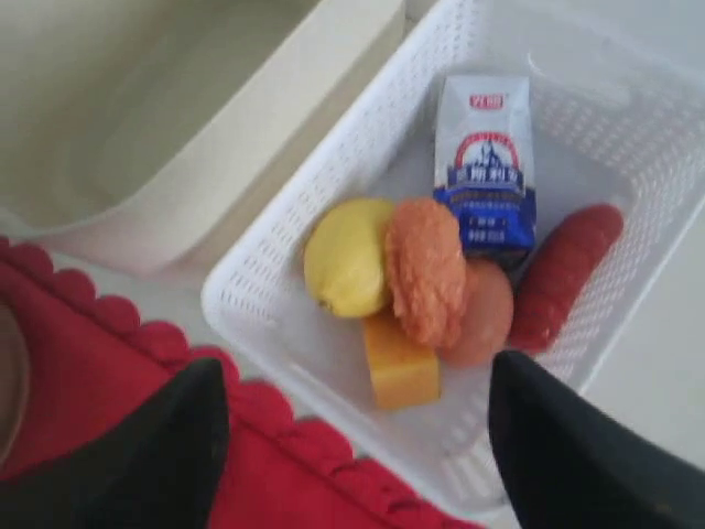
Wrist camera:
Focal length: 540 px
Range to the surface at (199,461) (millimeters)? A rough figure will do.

98 mm

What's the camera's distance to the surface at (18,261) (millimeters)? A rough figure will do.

331 mm

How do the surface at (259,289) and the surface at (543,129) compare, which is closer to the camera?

the surface at (259,289)

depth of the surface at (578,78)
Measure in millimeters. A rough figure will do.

270 mm

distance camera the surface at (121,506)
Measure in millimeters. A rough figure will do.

66 mm

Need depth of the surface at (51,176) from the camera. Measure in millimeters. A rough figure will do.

340 mm

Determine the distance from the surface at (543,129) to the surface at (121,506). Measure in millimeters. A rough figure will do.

302 mm

